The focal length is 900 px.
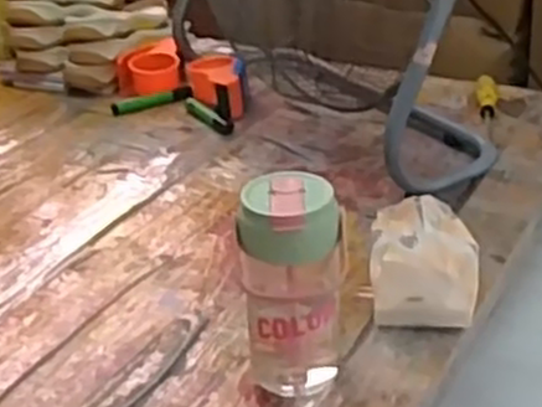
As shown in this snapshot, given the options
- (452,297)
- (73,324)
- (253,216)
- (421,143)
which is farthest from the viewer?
(421,143)

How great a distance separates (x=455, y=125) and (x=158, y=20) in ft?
1.788

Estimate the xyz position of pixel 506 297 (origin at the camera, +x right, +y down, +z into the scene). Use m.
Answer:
(0.248, 0.099, 0.942)

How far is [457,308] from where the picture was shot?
815 millimetres

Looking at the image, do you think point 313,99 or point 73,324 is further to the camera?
point 313,99

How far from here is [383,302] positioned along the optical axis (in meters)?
0.835

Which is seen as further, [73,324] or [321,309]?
[73,324]

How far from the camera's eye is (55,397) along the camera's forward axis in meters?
0.811

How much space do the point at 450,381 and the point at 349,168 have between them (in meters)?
0.396

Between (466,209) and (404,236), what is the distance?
0.568 ft

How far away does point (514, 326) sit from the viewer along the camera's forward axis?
35.85 inches

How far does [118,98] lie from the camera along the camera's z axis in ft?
4.640

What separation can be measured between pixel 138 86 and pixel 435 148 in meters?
0.491

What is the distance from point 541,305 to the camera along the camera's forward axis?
3.076 ft

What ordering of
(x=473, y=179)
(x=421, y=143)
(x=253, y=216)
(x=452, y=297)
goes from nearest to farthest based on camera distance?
(x=253, y=216)
(x=452, y=297)
(x=473, y=179)
(x=421, y=143)

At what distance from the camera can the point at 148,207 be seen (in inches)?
43.71

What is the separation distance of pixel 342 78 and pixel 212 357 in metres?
0.662

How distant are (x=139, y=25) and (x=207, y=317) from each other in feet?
2.329

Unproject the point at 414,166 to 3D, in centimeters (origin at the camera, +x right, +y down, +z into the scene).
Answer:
(18.8, -4.8, 117.2)

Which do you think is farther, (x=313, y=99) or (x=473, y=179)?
(x=313, y=99)

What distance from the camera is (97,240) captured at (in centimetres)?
104.8

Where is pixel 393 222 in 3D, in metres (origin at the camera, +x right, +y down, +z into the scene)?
(0.125, 0.020, 0.918)

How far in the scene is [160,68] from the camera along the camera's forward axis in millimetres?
1423
